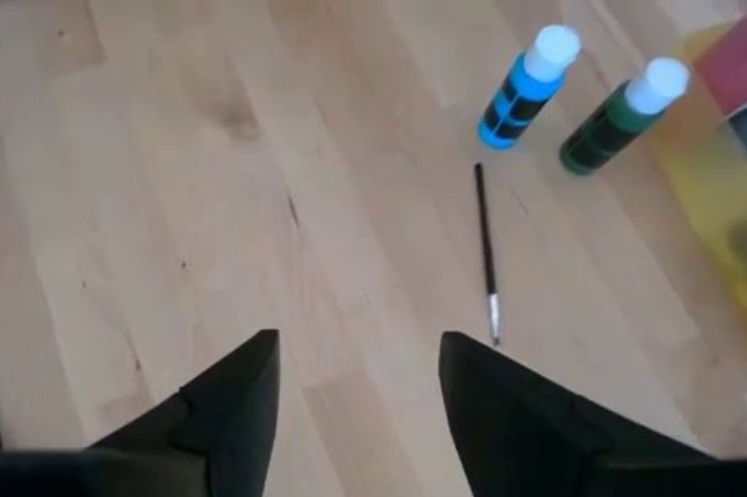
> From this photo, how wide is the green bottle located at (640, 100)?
1.2 inches or so.
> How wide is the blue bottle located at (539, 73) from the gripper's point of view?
roughly 1.2 inches
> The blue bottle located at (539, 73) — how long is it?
It's 3.9 inches long.
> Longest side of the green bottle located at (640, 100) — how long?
It measures roughly 3.9 inches.
